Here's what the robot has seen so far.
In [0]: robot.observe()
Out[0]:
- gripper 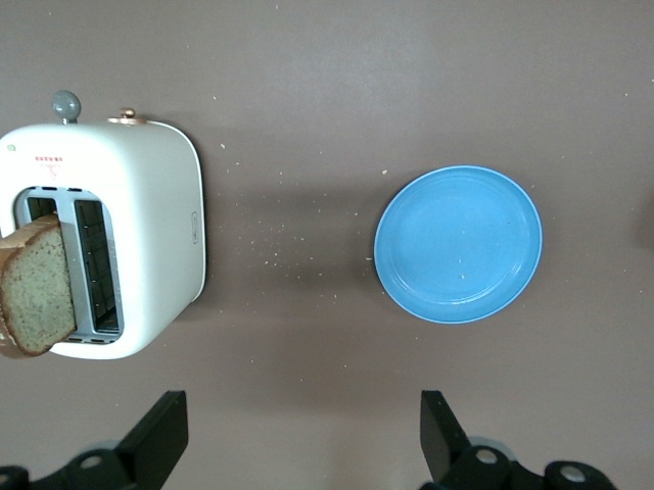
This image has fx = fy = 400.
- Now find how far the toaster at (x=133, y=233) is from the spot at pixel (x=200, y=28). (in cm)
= 25.4
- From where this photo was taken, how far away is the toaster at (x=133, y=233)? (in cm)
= 34.3
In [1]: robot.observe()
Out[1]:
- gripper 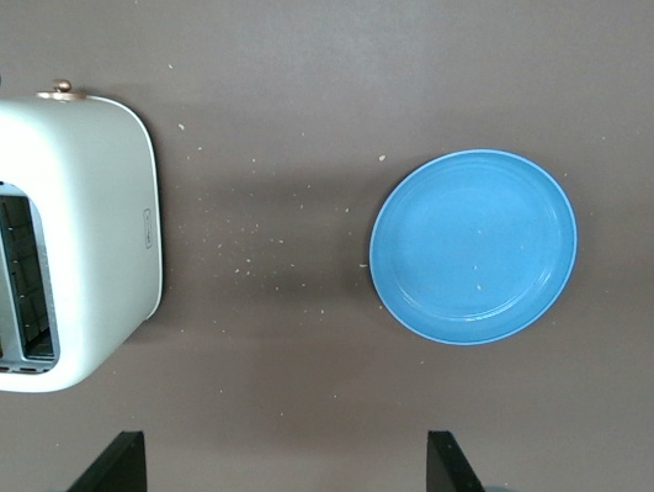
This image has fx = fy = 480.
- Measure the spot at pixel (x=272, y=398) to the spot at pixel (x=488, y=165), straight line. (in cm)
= 34.5
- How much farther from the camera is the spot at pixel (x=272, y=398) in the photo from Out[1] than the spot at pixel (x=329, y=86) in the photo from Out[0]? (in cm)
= 9.9
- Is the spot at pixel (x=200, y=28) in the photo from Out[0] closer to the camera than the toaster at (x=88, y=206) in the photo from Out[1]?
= No
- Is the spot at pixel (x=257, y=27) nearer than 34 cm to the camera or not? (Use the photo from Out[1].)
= No
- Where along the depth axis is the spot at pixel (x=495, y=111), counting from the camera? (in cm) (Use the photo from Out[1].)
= 45.1
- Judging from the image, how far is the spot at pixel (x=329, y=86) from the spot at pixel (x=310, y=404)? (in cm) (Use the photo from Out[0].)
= 43.5
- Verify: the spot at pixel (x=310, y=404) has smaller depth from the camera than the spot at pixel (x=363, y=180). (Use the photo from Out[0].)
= No
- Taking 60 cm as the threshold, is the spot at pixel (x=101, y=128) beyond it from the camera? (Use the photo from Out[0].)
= No
